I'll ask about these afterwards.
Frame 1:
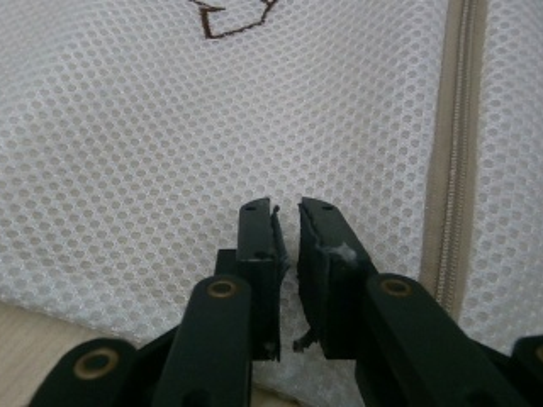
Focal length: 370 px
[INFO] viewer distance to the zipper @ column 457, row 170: 138mm.
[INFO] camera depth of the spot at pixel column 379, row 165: 131mm.
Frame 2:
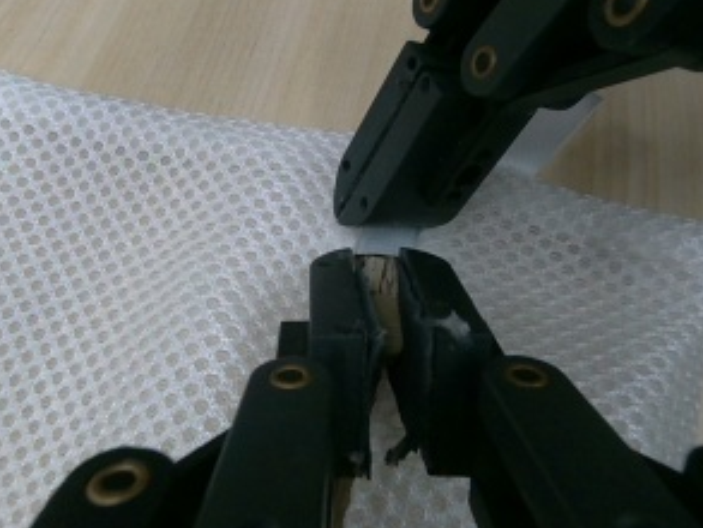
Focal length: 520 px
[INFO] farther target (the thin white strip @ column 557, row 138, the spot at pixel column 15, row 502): The thin white strip @ column 557, row 138.
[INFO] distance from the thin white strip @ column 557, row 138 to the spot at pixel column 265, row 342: 90mm.
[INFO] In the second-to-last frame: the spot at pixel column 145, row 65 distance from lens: 153mm.
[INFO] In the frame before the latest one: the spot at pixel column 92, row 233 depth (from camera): 110mm.
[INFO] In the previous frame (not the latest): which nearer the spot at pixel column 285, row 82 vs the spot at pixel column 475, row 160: The spot at pixel column 475, row 160.
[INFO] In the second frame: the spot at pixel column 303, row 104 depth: 144mm.
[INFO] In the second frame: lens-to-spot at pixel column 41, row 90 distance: 136mm.
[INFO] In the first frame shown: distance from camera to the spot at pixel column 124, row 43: 153mm.
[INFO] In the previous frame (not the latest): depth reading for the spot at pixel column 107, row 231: 111mm.
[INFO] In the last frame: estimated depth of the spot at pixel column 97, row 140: 134mm.
